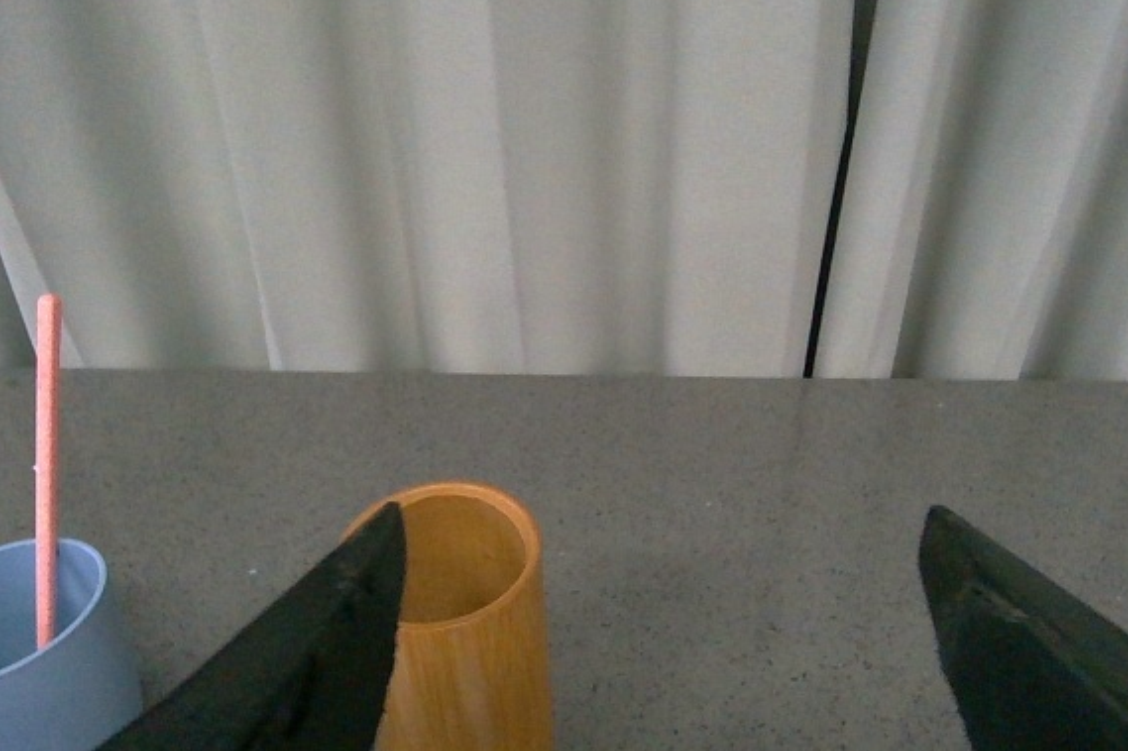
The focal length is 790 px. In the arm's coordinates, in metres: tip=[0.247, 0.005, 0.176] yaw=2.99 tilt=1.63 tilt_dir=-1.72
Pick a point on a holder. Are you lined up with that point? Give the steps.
Holder: pixel (464, 654)
Where the gripper would land if it went straight down: below the picture
Error right in the picture ≈ -0.053 m
Error up in the picture ≈ 0.119 m
Picture right, in the arm's axes = (cos(yaw), sin(yaw)) = (cos(2.99), sin(2.99)) = (-0.989, 0.151)
Picture up, in the arm's axes = (-sin(yaw), cos(yaw)) = (-0.151, -0.989)
Move = error right × picture right + error up × picture up = -0.053 × (-0.989, 0.151) + 0.119 × (-0.151, -0.989) = (0.034, -0.126) m
New position = tip + move = (0.247, 0.005) + (0.034, -0.126) = (0.281, -0.121) m
Length of the move = √(0.034² + (-0.126)²) = 0.131 m
Lined up (within 0.02 m)? 0.131 ≥ 0.02, so no
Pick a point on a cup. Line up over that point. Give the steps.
Cup: pixel (26, 668)
Where the gripper would land if it went straight down: below the picture
Error right in the picture ≈ -0.217 m
Error up in the picture ≈ 0.125 m
Picture right, in the arm's axes = (cos(yaw), sin(yaw)) = (cos(2.99), sin(2.99)) = (-0.989, 0.151)
Picture up, in the arm's axes = (-sin(yaw), cos(yaw)) = (-0.151, -0.989)
Move = error right × picture right + error up × picture up = -0.217 × (-0.989, 0.151) + 0.125 × (-0.151, -0.989) = (0.196, -0.156) m
New position = tip + move = (0.247, 0.005) + (0.196, -0.156) = (0.443, -0.151) m
Length of the move = √(0.196² + (-0.156)²) = 0.251 m
Already lined up (within 0.02 m)? 0.251 ≥ 0.02, so no
